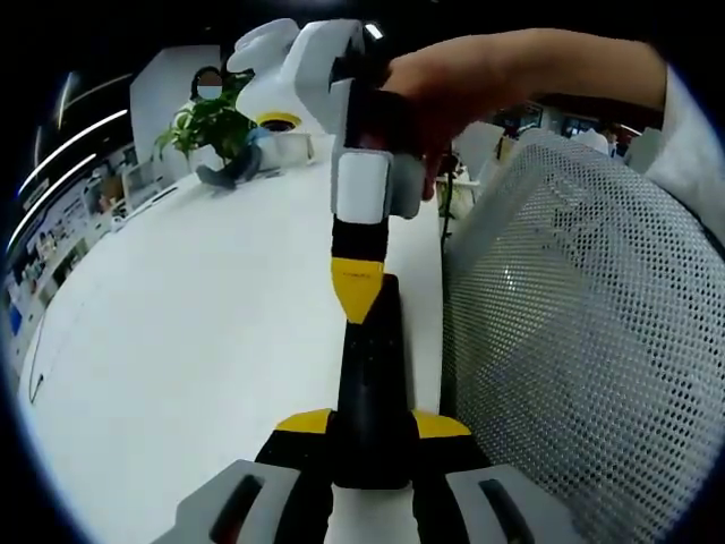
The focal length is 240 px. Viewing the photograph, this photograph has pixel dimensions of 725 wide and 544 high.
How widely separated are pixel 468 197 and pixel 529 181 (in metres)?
1.055

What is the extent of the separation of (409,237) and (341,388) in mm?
194

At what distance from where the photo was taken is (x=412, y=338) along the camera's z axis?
168 millimetres

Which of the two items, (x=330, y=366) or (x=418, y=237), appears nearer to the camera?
(x=330, y=366)

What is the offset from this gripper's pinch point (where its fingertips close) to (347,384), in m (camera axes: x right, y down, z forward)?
(-0.012, -0.002, -0.007)

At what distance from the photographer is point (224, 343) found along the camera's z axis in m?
0.160

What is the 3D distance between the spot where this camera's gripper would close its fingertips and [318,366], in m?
0.044

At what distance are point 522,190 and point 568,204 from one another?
0.047 meters

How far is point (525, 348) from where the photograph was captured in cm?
11.6

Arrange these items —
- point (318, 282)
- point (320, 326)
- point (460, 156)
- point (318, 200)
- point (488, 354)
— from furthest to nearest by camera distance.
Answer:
point (460, 156), point (318, 200), point (318, 282), point (320, 326), point (488, 354)

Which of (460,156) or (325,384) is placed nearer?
(325,384)

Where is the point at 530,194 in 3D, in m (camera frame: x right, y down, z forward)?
(0.111, -0.069, 0.135)

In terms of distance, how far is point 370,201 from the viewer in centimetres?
8.9

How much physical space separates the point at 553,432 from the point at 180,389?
240 millimetres

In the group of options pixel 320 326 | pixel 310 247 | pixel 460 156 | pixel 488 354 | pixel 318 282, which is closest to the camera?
pixel 488 354

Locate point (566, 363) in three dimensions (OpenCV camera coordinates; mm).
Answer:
(95, 35, 86)

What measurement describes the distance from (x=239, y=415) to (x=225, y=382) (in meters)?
0.029

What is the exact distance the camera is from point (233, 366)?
0.147 metres

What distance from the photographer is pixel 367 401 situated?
0.356ft

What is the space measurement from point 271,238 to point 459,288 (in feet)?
0.732

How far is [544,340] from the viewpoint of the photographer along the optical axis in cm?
10.5

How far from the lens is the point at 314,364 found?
0.500ft

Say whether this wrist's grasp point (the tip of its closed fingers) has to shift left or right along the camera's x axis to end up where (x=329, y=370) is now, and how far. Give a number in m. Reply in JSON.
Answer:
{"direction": "left", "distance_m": 0.028}

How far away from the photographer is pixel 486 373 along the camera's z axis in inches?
5.36

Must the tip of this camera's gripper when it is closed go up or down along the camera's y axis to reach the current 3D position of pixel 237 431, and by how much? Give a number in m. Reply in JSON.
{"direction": "down", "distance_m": 0.037}

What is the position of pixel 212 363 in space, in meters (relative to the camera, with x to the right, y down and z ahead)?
(-0.125, 0.055, 0.147)

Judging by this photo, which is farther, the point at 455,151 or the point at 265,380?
the point at 455,151
